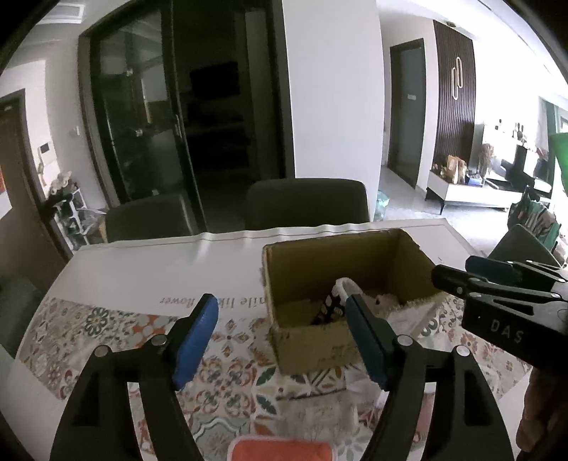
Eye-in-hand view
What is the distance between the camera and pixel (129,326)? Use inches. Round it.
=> Pixel (129,326) sits 15 in from the camera.
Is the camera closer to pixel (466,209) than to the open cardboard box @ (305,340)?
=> No
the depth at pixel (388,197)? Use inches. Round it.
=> The depth of pixel (388,197) is 93 in.
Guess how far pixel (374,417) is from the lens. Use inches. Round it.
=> In this image, the depth of pixel (374,417) is roughly 9 in.
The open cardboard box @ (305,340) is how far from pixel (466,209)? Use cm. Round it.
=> In the real scene, pixel (466,209) and the open cardboard box @ (305,340) are separated by 295 cm, point to point.
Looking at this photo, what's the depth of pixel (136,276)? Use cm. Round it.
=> The estimated depth of pixel (136,276) from the camera is 50 cm.
